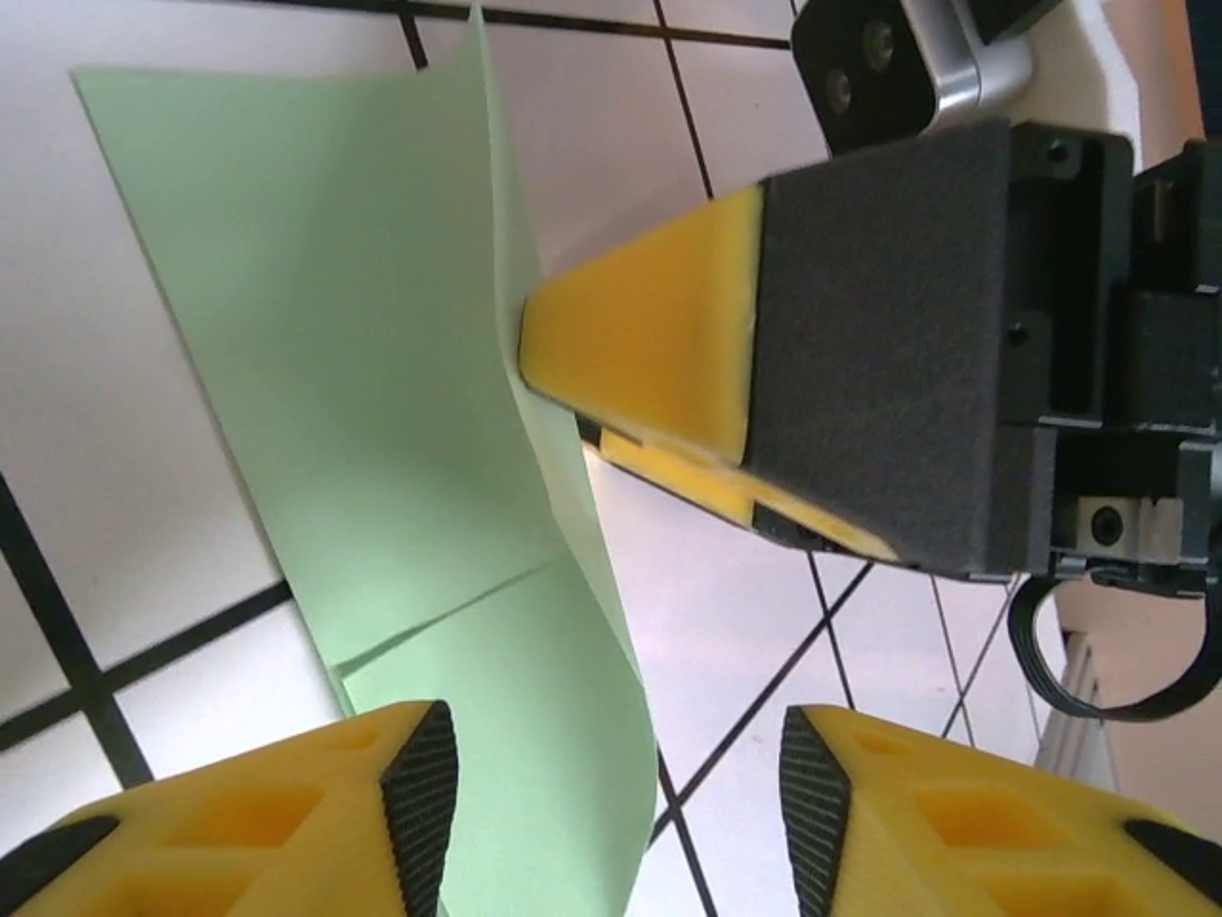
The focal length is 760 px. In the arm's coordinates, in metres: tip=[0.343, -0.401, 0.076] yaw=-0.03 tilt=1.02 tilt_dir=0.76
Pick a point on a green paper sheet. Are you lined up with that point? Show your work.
Green paper sheet: pixel (333, 228)
Going straight down, the gripper lands at: (352, 697)
Error right in the image ≈ -0.012 m
Error up in the image ≈ 0.086 m
Image right, in the arm's axes = (cos(yaw), sin(yaw)) = (cos(-0.03), sin(-0.03)) = (1.000, -0.030)
Image up, in the arm's axes = (-sin(yaw), cos(yaw)) = (0.030, 1.000)
Move = error right × image right + error up × image up = -0.012 × (1.000, -0.030) + 0.086 × (0.030, 1.000) = (-0.009, 0.086) m
Goal = tip + move = (0.343, -0.401) + (-0.009, 0.086) = (0.334, -0.315) m
Distance to move = √((-0.009)² + 0.086²) = 0.086 m
Lined up (within 0.02 m)? 0.086 ≥ 0.02, so no
